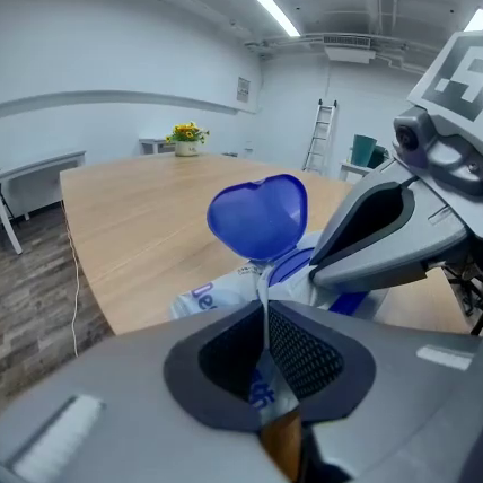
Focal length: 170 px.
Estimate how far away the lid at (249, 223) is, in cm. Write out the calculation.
Actual size ~ 9.0 cm
Edges: (213, 232), (306, 209)
Size in the image = sqrt((306 - 213)**2 + (232 - 209)**2) = 96 px
Distance = focal length * actual size / size in the image = 170 * 9.0 / 96 = 15.9 cm
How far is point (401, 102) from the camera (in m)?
2.541
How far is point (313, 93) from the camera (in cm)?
333.3
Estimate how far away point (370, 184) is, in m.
0.126
